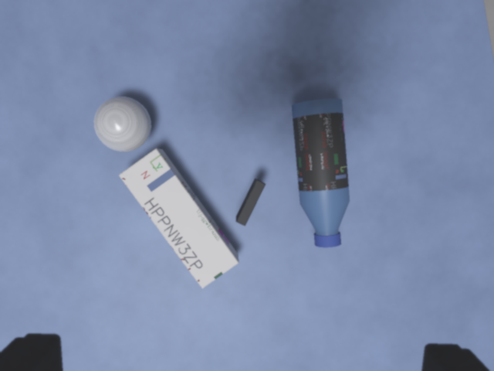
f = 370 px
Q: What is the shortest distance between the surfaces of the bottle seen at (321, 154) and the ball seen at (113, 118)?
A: 15.8 cm
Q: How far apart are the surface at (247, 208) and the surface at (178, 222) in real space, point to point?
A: 7.7 cm
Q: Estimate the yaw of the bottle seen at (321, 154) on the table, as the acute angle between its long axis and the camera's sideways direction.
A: 85°
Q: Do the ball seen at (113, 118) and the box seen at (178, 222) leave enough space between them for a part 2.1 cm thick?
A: no
